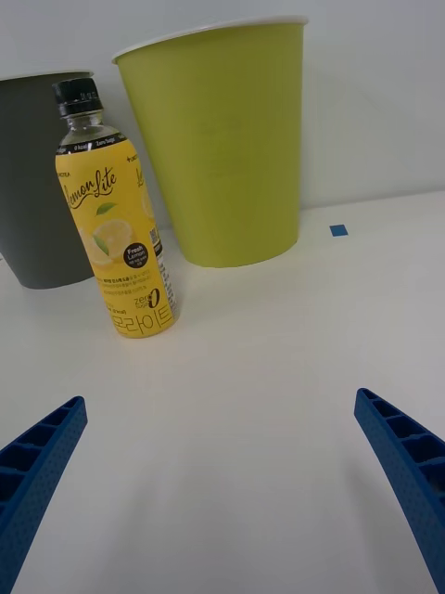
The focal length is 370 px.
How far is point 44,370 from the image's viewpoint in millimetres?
315

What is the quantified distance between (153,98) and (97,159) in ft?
0.43

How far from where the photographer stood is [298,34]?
13.42 inches

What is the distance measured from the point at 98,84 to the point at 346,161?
1.201ft

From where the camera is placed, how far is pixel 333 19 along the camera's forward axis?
1.465ft

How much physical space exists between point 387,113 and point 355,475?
490mm

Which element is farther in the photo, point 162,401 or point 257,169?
point 257,169

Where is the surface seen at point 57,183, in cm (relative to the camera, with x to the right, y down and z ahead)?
(-18.0, -12.6, 39.8)

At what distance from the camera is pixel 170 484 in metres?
0.20

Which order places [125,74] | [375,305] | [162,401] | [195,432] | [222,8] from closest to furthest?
[195,432] < [162,401] < [375,305] < [125,74] < [222,8]

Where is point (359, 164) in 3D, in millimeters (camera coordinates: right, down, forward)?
(204, -196, 534)

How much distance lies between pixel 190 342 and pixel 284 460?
139mm

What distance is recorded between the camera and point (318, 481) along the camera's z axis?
190mm

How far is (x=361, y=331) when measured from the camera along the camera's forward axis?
290 mm

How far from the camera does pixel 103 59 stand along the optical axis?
1.576 ft

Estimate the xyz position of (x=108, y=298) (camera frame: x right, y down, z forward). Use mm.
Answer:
(-98, 1, 316)

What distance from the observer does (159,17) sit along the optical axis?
17.84 inches

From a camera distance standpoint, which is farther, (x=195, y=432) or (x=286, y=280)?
(x=286, y=280)

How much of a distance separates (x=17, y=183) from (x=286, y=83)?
0.30 meters

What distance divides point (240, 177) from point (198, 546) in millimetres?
319

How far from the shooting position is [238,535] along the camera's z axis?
173mm

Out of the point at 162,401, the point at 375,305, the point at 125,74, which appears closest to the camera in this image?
the point at 162,401

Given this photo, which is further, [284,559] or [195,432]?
[195,432]
